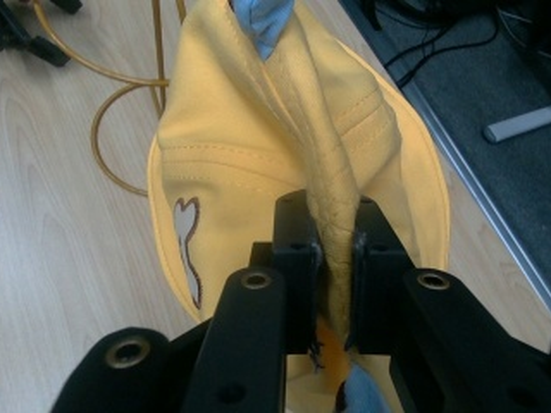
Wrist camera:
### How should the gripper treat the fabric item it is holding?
Keep a firm but gentle pinch on the folded fabric and move slowly so it doesn't slip or snag.

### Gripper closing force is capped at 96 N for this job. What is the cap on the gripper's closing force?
The closing force is capped at 96 N.

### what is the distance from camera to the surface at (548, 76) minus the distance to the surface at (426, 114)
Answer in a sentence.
The range offset of the surface at (548, 76) beyond the surface at (426, 114) is 23.4 centimeters.

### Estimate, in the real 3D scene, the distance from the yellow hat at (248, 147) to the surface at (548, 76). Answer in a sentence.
The yellow hat at (248, 147) and the surface at (548, 76) sit about 200.3 centimeters from each other.

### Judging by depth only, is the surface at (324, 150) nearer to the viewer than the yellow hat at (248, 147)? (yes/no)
yes

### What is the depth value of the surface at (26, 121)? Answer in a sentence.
The surface at (26, 121) lies at roughly 41.1 centimeters from the camera.

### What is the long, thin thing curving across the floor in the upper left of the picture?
It looks like a yellowish-brown cable or hose.

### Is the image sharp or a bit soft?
A bit soft and grainy.

